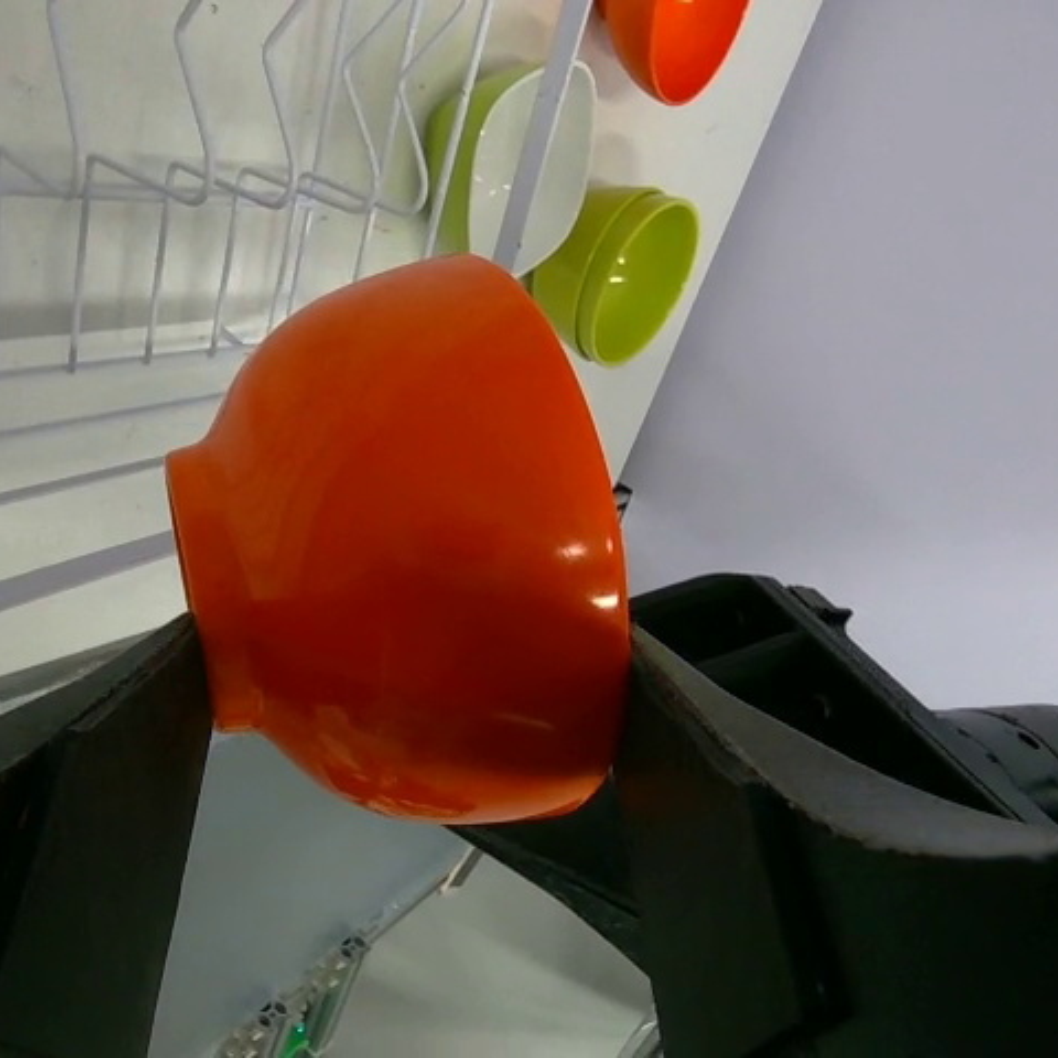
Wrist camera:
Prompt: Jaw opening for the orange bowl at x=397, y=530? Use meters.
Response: About 0.067 meters.

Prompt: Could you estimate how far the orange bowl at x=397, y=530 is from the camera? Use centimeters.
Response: About 12.3 centimeters.

